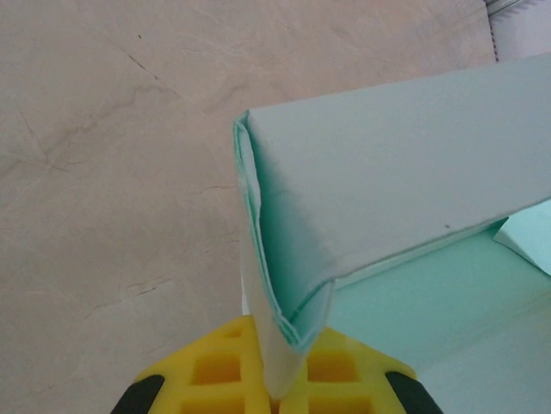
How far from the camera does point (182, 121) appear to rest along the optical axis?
7.27 inches

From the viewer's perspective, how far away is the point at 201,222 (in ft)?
0.600

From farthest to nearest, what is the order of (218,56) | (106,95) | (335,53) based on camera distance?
1. (335,53)
2. (218,56)
3. (106,95)

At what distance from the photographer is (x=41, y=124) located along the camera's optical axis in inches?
5.63

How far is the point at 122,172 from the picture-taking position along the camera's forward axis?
161 mm

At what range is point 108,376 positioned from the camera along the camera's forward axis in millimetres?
145

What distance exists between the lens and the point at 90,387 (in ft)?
0.460

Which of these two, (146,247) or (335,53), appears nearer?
(146,247)

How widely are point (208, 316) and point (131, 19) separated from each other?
16.0cm

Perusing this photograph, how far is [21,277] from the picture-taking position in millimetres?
131

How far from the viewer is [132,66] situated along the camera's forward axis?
171mm

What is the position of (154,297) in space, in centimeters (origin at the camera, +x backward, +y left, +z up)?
(-16.2, 5.6, -4.3)

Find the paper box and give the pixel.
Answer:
(405, 181)

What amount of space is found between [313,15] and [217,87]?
0.417 feet

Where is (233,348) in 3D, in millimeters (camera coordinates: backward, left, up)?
(-72, 8, -30)

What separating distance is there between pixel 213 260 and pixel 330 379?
0.393 ft

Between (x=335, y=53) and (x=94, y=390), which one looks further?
(x=335, y=53)

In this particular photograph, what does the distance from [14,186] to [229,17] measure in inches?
6.26
